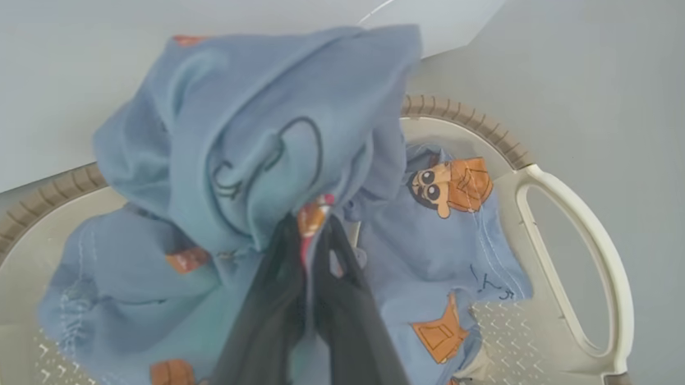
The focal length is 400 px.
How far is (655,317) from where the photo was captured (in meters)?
0.36

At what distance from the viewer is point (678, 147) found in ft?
1.32

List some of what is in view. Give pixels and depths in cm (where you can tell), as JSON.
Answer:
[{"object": "basket", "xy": [462, 116], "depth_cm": 23.5}, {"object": "clothes", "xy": [255, 121]}]

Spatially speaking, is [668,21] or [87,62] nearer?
[87,62]

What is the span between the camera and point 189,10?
17.6cm

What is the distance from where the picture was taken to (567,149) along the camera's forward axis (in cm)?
39.0

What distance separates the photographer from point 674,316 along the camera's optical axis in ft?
1.20

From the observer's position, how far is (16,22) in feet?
0.48

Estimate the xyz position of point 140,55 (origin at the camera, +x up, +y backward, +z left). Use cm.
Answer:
(6.9, -19.2, 10.2)

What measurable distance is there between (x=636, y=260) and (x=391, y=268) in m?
0.27

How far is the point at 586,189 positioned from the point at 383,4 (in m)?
0.28

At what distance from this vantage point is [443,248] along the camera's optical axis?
23.3 cm

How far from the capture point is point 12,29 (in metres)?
0.15

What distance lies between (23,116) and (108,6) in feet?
0.31

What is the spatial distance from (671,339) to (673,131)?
0.646 ft

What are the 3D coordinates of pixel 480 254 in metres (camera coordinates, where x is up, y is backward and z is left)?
(-0.034, -0.230, -0.075)

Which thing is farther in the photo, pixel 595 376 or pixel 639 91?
pixel 639 91

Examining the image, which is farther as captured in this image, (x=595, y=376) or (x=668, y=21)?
(x=668, y=21)
